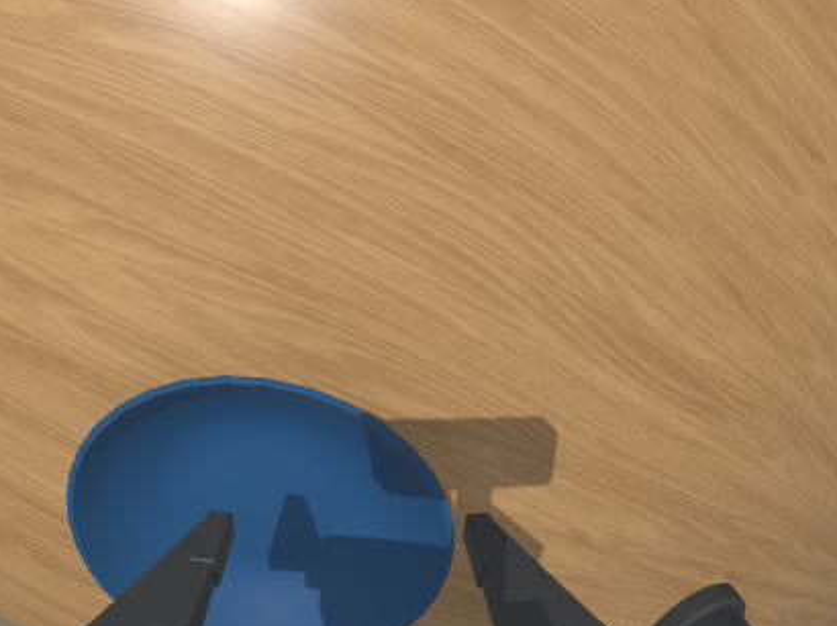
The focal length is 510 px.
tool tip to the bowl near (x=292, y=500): 8.8 centimeters
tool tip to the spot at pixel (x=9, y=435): 19.2 centimeters
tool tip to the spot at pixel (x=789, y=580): 43.8 centimeters
